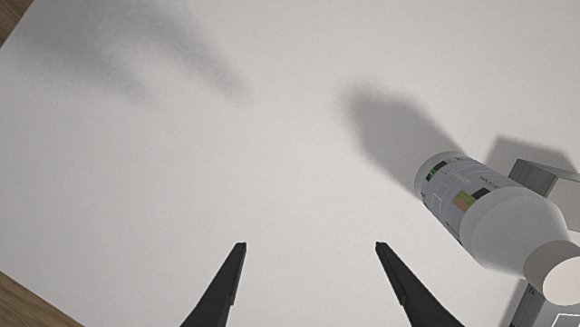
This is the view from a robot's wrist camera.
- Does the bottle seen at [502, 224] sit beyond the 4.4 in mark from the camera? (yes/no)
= Yes.
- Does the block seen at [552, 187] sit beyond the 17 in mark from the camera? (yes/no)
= No.
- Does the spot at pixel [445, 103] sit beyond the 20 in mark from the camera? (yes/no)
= No.
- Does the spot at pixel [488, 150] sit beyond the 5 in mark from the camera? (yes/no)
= Yes.
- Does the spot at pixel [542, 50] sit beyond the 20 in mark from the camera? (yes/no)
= No.
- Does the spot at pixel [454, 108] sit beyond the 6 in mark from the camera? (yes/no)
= Yes.
